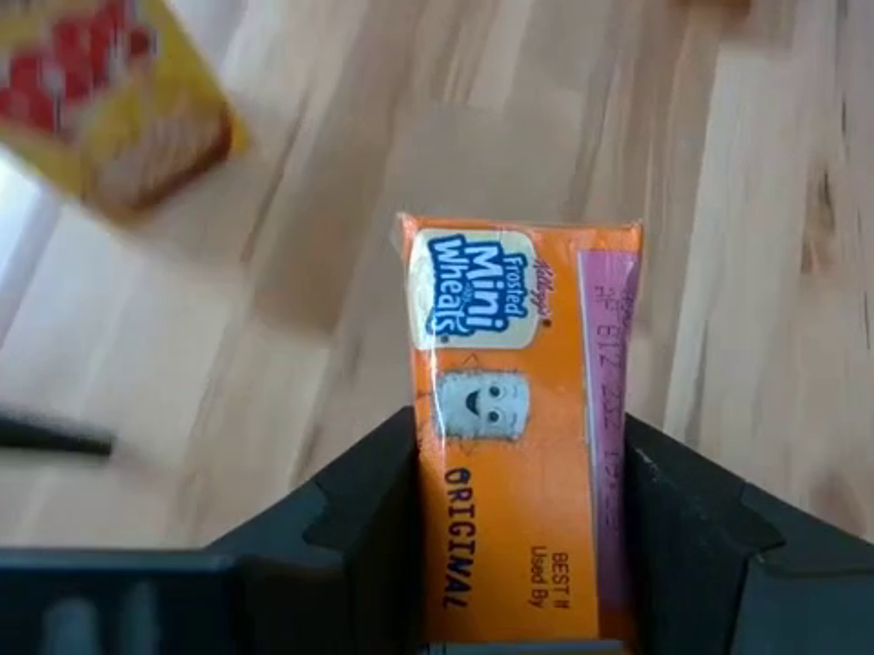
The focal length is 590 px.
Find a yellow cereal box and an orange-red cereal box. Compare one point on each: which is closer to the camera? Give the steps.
Yellow cereal box: at (77, 75), depth ≈ 18.9 cm
Orange-red cereal box: at (521, 290), depth ≈ 9.1 cm
Depths: 9.1 < 18.9
Closer: orange-red cereal box
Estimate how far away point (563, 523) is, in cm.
8.0
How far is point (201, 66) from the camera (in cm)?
21.7
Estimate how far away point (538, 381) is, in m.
0.086
